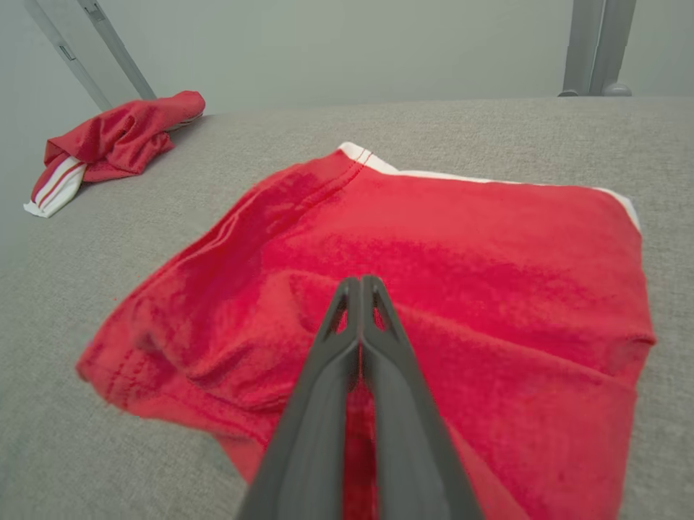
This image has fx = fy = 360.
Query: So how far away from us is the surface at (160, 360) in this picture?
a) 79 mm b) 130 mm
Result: b
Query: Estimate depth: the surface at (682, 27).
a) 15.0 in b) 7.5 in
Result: a
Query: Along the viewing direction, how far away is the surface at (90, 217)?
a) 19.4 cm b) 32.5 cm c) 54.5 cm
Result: b
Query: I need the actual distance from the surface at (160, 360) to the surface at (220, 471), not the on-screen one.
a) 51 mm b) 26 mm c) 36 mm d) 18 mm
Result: a
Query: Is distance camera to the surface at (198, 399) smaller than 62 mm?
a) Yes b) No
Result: b
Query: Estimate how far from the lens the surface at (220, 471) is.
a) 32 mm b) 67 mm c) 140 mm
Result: c
